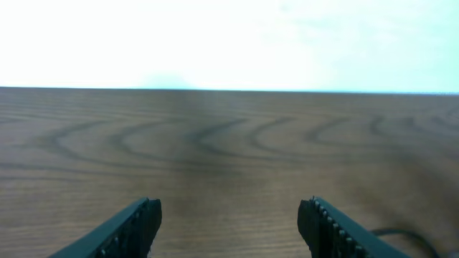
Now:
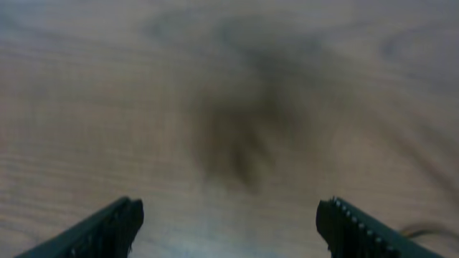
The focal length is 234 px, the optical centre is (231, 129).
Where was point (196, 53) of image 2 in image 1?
[90, 159]
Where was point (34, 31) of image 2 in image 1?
out of view
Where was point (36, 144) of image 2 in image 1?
out of view
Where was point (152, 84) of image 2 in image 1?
[42, 195]
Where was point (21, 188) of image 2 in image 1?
out of view
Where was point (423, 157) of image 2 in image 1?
[286, 220]
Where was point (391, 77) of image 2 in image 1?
[256, 159]
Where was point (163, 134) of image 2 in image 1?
[50, 245]
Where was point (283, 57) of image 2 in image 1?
[170, 154]
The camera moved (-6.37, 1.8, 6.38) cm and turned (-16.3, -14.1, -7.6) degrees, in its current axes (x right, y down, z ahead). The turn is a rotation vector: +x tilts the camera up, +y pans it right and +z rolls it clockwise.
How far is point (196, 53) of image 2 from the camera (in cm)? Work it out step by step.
In image 1: (90, 159)
Lens distortion: small
With the camera's turn undone = (90, 159) rotated by (16.3, 14.1, 7.6) degrees = (160, 79)
Parallax in x = 160 - 196 = -36 px
Pixels from centre = 160 - 231 = -71 px
Depth = (focal length * move right - pixels from centre * move ahead) / parallax = (234 * (-6.37) - (-71) * 6.38) / (-36) = (-1490.58 - (-452.98)) / (-36) = -1037.6 / (-36) = 28.8 cm
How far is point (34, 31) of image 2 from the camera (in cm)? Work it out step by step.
In image 1: out of view, so can't triangulate
Depth ≈ 28.8 cm
